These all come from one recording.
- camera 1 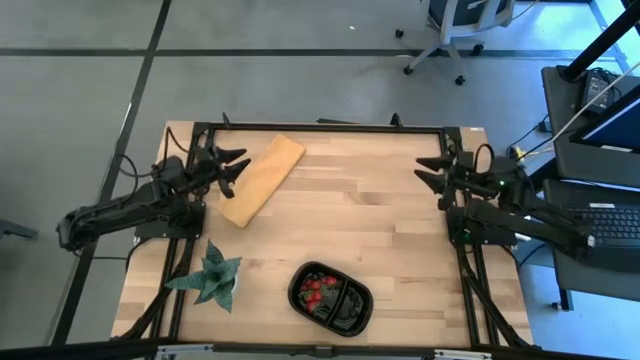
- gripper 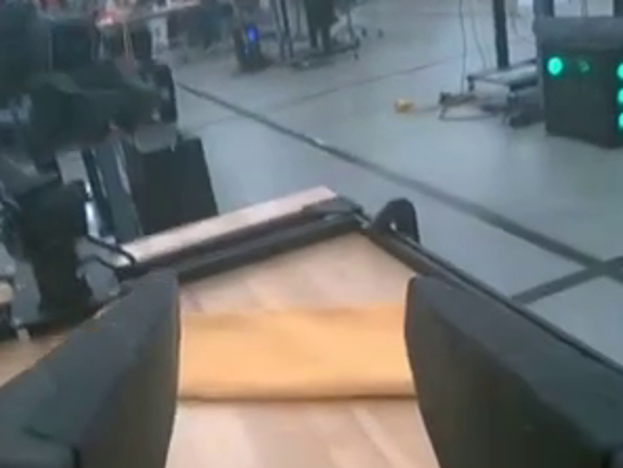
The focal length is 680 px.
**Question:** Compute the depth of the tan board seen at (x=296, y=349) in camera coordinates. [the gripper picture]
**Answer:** about 2.0 ft

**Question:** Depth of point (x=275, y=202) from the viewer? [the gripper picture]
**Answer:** about 3.4 ft

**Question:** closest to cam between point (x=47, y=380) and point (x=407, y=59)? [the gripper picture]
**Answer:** point (x=47, y=380)

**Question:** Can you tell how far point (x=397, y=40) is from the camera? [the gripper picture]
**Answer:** about 19.3 ft

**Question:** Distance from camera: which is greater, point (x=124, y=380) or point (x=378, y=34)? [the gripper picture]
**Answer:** point (x=378, y=34)

